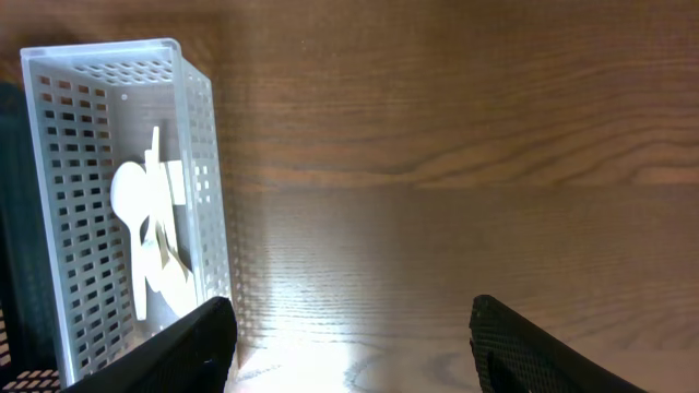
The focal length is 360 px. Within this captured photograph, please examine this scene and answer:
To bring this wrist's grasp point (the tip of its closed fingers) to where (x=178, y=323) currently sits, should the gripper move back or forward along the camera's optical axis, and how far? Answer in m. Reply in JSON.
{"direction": "back", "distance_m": 0.020}

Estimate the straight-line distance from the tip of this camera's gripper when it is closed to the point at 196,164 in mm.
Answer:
249

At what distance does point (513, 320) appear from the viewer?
0.07 metres

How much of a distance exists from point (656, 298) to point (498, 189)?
8.23 inches

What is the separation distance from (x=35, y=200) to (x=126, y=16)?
0.696ft

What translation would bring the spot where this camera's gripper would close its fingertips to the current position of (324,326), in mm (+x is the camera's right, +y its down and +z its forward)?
(-23, 108, 288)

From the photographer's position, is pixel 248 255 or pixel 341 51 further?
pixel 248 255

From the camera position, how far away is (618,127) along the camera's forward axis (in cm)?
35.6

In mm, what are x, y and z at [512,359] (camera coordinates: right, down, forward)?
(35, 34, 73)

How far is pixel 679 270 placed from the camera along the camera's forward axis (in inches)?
14.56

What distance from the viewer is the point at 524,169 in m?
0.36

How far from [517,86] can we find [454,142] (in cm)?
8.2

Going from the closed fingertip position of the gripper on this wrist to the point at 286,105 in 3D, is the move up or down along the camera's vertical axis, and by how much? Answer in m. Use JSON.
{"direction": "up", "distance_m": 0.125}

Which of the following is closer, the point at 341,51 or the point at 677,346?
the point at 341,51

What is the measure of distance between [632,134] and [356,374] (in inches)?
15.06

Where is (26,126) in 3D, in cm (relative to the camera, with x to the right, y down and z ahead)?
(-32.6, -7.0, 35.9)

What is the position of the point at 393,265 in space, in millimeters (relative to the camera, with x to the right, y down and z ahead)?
(50, 75, 374)

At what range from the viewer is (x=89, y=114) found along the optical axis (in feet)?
1.08

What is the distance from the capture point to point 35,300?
0.38m

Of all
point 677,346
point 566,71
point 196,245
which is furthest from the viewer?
point 677,346

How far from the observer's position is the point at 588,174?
361 millimetres

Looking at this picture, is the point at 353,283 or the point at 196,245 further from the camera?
the point at 353,283

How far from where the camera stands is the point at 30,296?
0.38 m

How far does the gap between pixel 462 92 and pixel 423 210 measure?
0.410 feet

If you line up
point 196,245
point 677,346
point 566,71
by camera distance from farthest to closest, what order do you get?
point 677,346, point 566,71, point 196,245

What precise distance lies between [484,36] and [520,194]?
0.536ft

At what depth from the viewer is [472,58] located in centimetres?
35.1
